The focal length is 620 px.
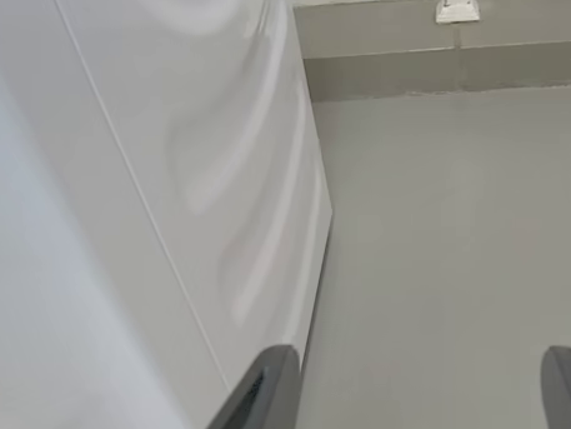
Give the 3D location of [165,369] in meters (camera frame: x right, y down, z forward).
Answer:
(-0.062, 0.081, 0.326)

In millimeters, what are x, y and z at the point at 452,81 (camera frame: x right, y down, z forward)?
(279, -220, 1034)

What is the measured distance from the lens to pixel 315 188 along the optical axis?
0.72 metres

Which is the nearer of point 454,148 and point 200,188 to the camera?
point 200,188

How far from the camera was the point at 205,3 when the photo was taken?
42.9 centimetres

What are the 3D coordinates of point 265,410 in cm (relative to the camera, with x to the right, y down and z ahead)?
(-0.3, 2.9, 9.1)

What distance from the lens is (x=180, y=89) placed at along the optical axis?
1.246 feet

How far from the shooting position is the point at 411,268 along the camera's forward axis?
2.304 ft

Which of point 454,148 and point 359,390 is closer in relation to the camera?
point 359,390

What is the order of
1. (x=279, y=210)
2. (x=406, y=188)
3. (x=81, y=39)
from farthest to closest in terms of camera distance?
(x=406, y=188)
(x=279, y=210)
(x=81, y=39)

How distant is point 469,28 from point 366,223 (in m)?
0.47

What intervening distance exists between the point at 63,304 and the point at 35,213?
2.00 inches

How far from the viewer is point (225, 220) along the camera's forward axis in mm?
428

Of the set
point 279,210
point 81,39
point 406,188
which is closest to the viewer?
point 81,39

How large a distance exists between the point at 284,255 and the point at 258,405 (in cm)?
47.5

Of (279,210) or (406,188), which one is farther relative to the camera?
(406,188)

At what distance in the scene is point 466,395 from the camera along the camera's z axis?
535 millimetres

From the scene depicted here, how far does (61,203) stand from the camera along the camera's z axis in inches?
10.46

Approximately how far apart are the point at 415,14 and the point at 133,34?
93.0 centimetres

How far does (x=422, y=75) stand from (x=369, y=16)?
0.696 feet

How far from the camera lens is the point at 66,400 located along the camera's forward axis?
345mm

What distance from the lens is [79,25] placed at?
0.936 feet

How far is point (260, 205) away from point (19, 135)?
273 mm
